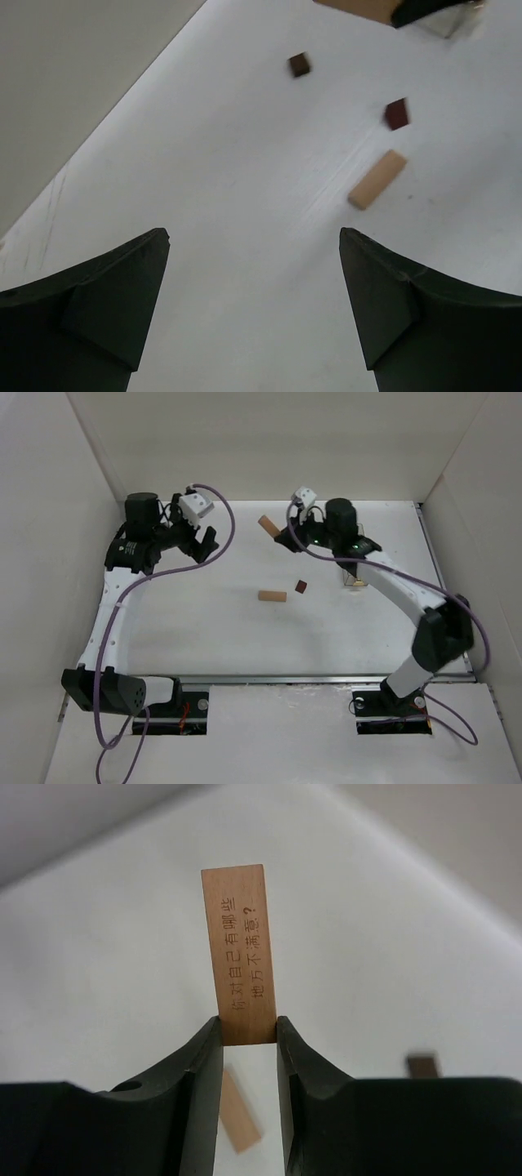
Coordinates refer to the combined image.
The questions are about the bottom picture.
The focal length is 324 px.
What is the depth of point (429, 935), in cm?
46.4
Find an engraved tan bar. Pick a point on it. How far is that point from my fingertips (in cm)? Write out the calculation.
Where the fingertips would meet: pixel (251, 1024), depth ≈ 14.9 cm
Engraved tan bar: pixel (239, 948), depth ≈ 13.4 cm
Ahead = object depth − fingertip depth = 13.4 − 14.9 = -1.5 cm
Right of the fingertips ≈ -0.4 cm
Down from the fingertips ≈ -3.4 cm
Straight-line distance = √(ahead² + right² + down²) = √((-1.5)² + (-0.4)² + (-3.4)²) = 3.7 cm
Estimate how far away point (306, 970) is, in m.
0.453
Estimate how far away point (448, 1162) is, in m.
0.029
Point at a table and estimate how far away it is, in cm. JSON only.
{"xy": [98, 972], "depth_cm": 47.6}
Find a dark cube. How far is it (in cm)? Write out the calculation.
Location: (424, 1065)
Edges: (406, 1066), (436, 1066)
Size in pixels = 436 − 406 = 30 px
Real size ≈ 3.5 cm
Distance from the camera = focal length × real size ÷ size in pixels = 324 × 3.5 ÷ 30 = 37.8 cm
